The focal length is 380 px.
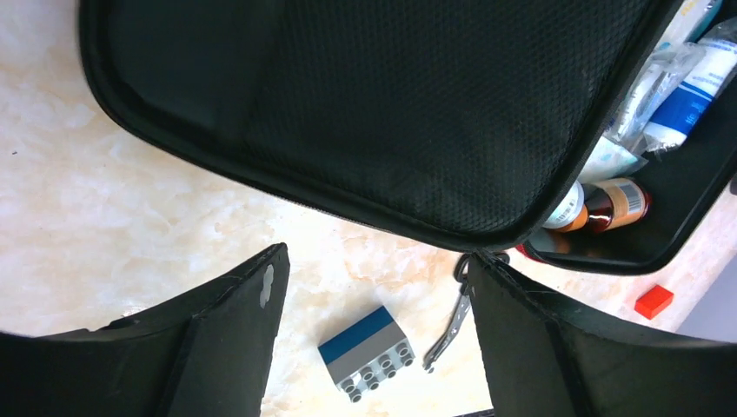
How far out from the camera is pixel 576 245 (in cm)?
29.9

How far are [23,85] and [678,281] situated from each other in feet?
2.763

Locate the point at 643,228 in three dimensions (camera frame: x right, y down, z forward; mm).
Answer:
(242, 18, 334)

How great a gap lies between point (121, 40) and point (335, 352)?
0.793 ft

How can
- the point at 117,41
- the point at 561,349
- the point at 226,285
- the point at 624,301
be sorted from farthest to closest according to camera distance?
the point at 624,301 > the point at 117,41 > the point at 226,285 > the point at 561,349

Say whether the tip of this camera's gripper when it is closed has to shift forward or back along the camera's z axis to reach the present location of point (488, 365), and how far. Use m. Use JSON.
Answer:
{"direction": "back", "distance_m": 0.028}

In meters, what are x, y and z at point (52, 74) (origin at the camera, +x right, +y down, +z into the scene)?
(-0.135, -0.056, 0.155)

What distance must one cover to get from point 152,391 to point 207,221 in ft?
0.542

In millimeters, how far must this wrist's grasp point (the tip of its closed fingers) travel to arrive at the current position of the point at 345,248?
122

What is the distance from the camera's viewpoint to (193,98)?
0.165 meters

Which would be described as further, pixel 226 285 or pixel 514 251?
pixel 514 251

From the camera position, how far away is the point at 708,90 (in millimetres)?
289

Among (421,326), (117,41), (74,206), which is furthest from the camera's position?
(421,326)

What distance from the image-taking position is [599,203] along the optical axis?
1.023ft

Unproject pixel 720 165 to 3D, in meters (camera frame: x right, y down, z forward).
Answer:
(0.278, -0.035, 0.299)

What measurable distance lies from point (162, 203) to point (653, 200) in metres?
0.388

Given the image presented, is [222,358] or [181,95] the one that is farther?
[181,95]

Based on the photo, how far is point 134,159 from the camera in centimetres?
18.3

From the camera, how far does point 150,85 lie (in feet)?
0.534

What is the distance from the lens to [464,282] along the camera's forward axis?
0.351 m

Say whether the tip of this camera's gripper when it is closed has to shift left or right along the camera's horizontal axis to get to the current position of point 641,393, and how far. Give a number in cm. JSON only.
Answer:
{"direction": "right", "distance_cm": 3.9}

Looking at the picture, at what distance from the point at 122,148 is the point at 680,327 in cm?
102.3

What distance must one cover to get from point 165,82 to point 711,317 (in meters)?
1.027

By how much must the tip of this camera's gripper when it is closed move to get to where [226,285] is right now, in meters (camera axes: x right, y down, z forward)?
(-0.040, 0.001, -0.049)

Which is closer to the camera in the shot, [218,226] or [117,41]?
[117,41]

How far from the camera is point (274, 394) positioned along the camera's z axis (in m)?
0.304

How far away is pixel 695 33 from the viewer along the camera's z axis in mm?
337
